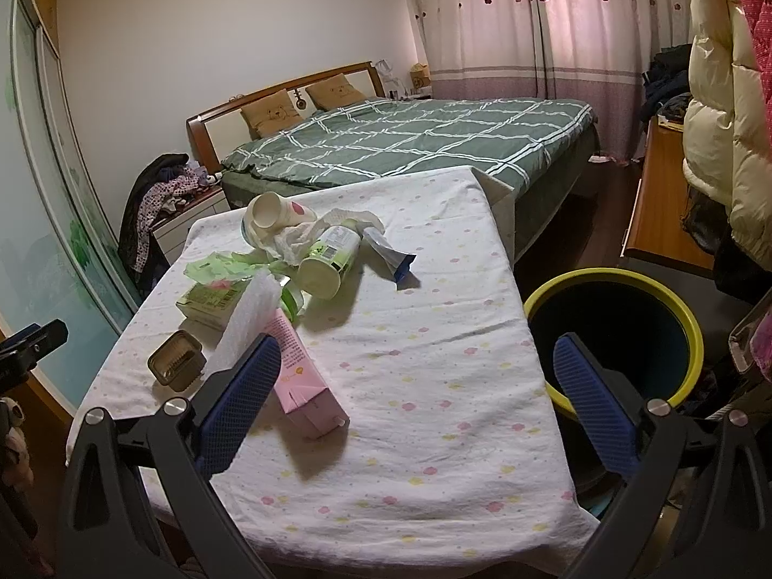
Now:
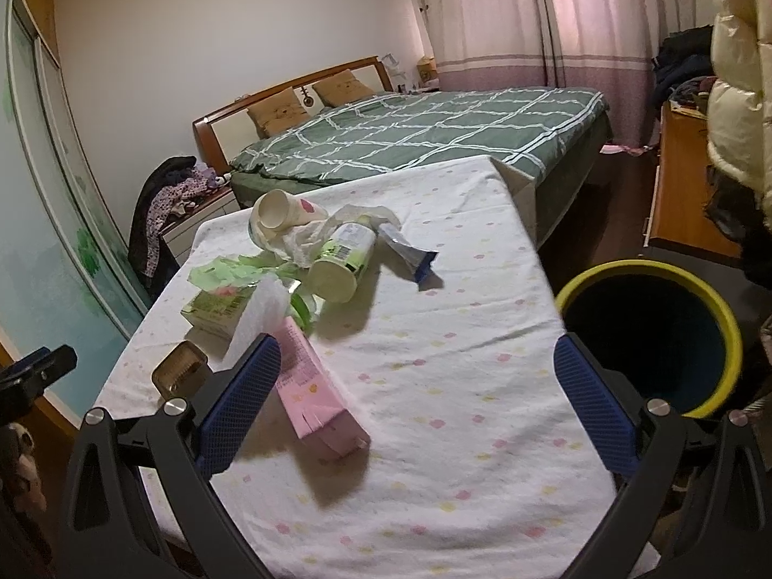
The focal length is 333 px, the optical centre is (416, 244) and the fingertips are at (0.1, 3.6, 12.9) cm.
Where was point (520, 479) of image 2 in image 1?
[481, 459]
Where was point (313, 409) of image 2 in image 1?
[299, 388]
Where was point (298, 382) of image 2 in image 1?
[286, 365]
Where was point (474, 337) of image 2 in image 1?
[445, 332]
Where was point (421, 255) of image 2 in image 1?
[401, 258]
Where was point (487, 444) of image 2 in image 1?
[453, 426]
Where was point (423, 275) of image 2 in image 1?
[401, 275]
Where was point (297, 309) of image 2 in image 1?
[286, 303]
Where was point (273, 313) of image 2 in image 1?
[266, 304]
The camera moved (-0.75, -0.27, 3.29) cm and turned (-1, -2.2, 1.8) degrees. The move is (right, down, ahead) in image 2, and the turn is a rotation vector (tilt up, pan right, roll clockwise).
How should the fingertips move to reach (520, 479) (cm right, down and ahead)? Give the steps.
Match in image 1: (481, 459)
Lens distortion: too large to triangulate
Estimated depth ≈ 16.6 cm
Right of the camera ≈ 6.7 cm
Down from the camera ≈ 15.1 cm
From the fingertips = (right, down, depth) − fingertips = (6.7, 15.1, 16.6) − (0.1, 3.6, 12.9) = (6.6, 11.5, 3.7) cm
Between the fingers? no
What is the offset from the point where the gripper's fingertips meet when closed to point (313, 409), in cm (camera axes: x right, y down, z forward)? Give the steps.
Match in image 1: (299, 388)
Lens distortion: too large to triangulate
Estimated depth ≈ 19.2 cm
Right of the camera ≈ -6.7 cm
Down from the camera ≈ 10.8 cm
From the fingertips = (right, down, depth) − fingertips = (-6.7, 10.8, 19.2) − (0.1, 3.6, 12.9) = (-6.8, 7.2, 6.3) cm
Between the fingers? no
